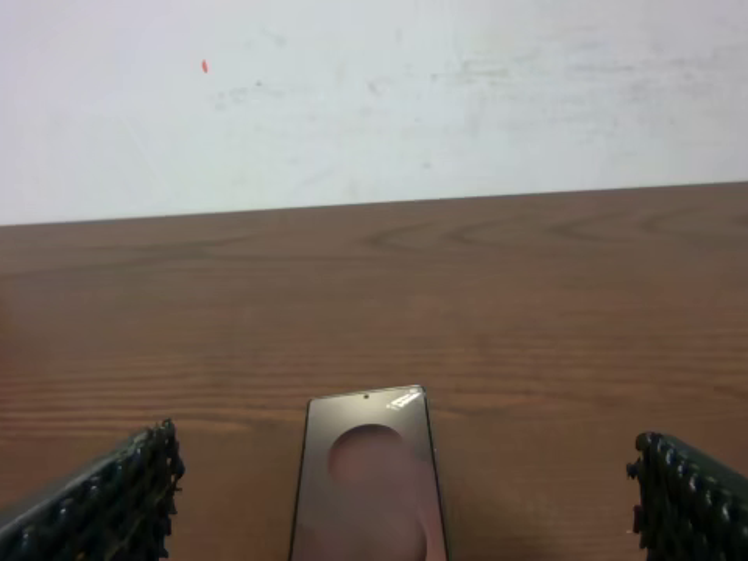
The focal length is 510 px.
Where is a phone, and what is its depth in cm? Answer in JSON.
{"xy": [368, 516], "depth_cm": 26.1}
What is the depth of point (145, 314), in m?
0.435
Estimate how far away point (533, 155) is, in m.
0.594
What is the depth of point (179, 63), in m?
0.533
